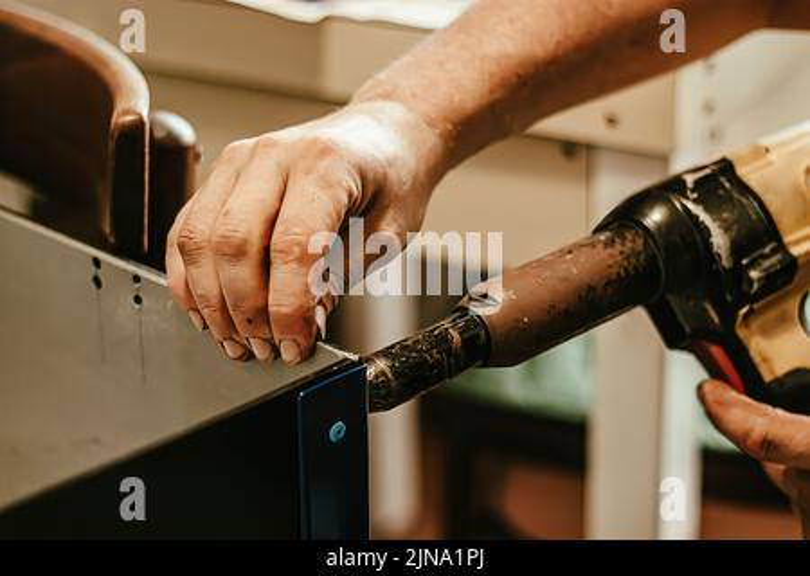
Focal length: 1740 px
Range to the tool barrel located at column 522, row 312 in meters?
Close to 0.771m.
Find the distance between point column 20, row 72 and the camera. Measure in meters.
About 0.910m.
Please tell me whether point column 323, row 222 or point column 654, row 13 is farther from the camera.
Point column 654, row 13, I'd say.
